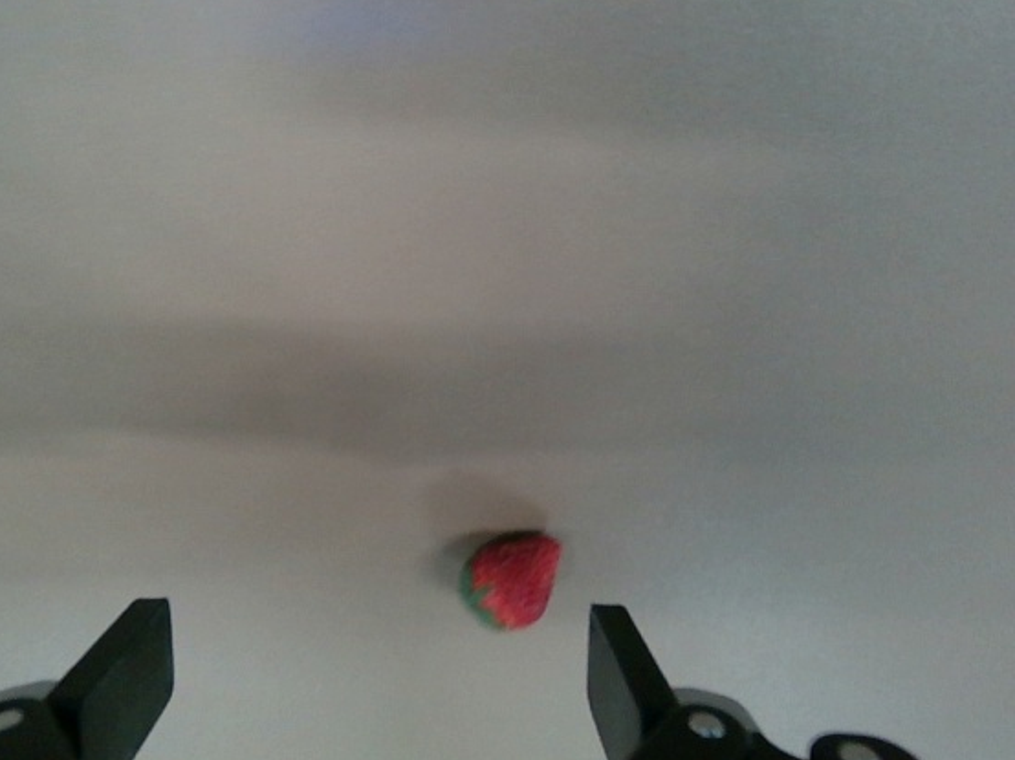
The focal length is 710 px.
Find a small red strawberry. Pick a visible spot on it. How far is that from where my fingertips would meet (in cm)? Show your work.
Where the fingertips would meet: at (386, 616), depth ~ 16.4 cm
Small red strawberry: at (508, 575), depth ~ 24.6 cm
Forward = object depth - fingertip depth = 24.6 - 16.4 = 8.2 cm
Right of the fingertips ~ 3.7 cm
Down from the fingertips ~ 1.6 cm
Total distance = sqrt(forward**2 + right**2 + down**2) = sqrt(8.2**2 + 3.7**2 + 1.6**2) = 9.1 cm
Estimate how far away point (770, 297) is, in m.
0.21
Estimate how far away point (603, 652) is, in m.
0.13
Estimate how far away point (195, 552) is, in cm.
25.8
